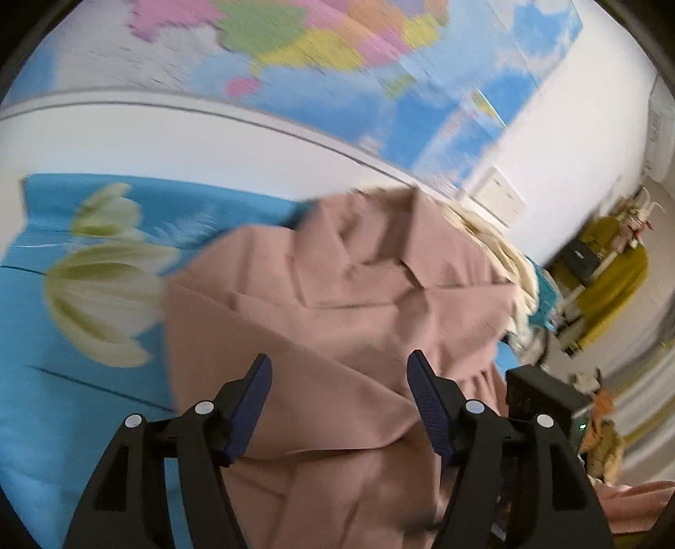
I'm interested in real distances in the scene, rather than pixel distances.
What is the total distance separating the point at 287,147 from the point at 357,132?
99mm

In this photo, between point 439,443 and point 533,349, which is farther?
point 533,349

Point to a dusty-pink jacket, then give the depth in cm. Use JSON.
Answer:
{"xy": [354, 304], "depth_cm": 29.3}

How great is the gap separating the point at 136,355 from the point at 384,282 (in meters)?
0.286

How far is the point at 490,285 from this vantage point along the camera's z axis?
1.234ft

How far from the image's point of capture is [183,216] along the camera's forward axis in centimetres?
30.0

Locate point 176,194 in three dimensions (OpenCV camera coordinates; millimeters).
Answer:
(-209, -125, 279)

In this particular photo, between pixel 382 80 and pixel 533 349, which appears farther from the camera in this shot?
pixel 533 349

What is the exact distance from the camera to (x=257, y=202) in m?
0.341

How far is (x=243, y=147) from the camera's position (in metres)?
0.281

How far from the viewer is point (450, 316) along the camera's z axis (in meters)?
0.339

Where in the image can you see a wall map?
(320, 55)

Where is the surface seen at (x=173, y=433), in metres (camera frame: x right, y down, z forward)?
(-0.052, 0.046, 0.062)

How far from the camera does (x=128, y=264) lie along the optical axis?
0.221 m

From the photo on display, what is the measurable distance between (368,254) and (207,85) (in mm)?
298

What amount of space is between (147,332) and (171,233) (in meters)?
0.138

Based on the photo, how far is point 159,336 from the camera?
0.201m

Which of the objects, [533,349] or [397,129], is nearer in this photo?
[397,129]

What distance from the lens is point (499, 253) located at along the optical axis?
416 mm

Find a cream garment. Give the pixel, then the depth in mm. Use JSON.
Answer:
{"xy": [506, 262], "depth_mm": 417}
